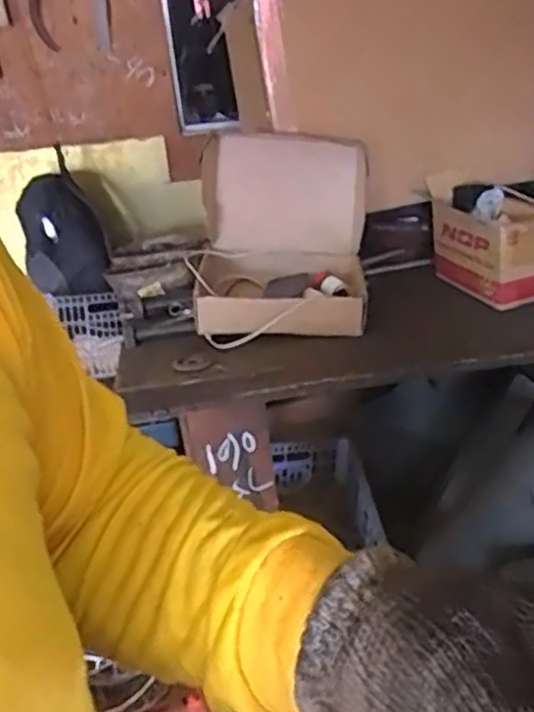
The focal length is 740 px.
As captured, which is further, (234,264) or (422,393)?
(422,393)

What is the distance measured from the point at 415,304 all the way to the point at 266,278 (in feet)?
0.897

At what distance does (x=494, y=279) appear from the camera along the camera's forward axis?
1204 millimetres

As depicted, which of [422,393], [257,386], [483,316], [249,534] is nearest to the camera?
[249,534]

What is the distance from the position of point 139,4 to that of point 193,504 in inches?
66.22

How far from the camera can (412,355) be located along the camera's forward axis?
1068 millimetres

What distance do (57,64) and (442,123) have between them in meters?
0.957

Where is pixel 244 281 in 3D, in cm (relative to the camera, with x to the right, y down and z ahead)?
(-4.0, -13.3, 131.5)

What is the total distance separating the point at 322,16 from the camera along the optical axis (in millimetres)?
1714

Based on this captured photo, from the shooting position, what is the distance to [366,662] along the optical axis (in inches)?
9.73

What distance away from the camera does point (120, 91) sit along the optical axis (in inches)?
72.78

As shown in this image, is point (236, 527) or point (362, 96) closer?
point (236, 527)

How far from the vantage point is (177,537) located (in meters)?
0.346

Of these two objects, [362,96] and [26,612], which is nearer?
[26,612]

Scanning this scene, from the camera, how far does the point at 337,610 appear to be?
10.92 inches

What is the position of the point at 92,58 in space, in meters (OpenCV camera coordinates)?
(-0.432, -0.736, 1.789)

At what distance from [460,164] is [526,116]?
278 millimetres

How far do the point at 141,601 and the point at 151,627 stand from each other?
0.039 feet

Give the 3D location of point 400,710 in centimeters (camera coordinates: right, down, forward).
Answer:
(4.0, 10.6, 23.2)

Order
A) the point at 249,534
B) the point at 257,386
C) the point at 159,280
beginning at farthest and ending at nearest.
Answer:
the point at 159,280
the point at 257,386
the point at 249,534

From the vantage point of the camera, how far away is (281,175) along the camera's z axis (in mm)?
1289

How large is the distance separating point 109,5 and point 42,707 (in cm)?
179.3

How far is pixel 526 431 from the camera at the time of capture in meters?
1.217
